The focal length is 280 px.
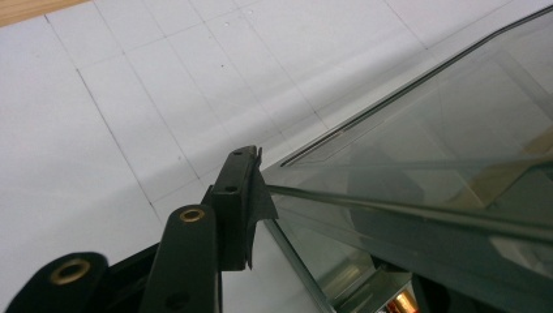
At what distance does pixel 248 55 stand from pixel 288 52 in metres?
0.031

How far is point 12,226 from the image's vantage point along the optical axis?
0.484 feet

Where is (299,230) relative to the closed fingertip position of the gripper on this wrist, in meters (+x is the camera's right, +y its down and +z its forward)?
(0.004, 0.036, 0.056)

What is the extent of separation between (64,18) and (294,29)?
0.161 metres

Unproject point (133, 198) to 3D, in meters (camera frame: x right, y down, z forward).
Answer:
(-0.082, 0.024, 0.161)

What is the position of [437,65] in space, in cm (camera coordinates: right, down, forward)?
(13.2, -7.5, 23.0)

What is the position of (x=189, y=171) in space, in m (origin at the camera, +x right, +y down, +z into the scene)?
(-0.053, 0.009, 0.171)

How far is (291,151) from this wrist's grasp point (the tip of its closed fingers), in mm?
73

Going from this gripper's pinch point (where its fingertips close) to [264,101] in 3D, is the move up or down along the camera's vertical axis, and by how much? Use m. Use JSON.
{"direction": "up", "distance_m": 0.046}

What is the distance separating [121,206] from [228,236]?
0.112 meters

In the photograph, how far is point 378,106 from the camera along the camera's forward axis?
209mm

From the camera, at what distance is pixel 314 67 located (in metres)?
0.211

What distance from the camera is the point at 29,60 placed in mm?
179

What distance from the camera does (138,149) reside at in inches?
6.72

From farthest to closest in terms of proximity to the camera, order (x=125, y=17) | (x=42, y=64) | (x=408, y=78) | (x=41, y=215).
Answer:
(x=408, y=78) > (x=125, y=17) > (x=42, y=64) > (x=41, y=215)

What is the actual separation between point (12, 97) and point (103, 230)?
10.1 cm

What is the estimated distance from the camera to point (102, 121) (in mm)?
173

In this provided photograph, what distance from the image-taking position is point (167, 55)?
19.5 cm

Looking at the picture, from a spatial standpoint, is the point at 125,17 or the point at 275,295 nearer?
the point at 275,295

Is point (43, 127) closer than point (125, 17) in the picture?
Yes

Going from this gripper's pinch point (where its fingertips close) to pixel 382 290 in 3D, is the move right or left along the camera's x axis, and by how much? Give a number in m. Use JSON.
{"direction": "right", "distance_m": 0.051}

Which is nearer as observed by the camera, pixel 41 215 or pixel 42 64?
pixel 41 215

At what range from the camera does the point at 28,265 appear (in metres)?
0.143

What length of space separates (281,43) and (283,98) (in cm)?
4.7

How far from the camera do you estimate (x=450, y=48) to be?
0.241 metres

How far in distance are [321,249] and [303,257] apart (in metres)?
0.012

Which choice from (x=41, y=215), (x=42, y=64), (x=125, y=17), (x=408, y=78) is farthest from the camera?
(x=408, y=78)
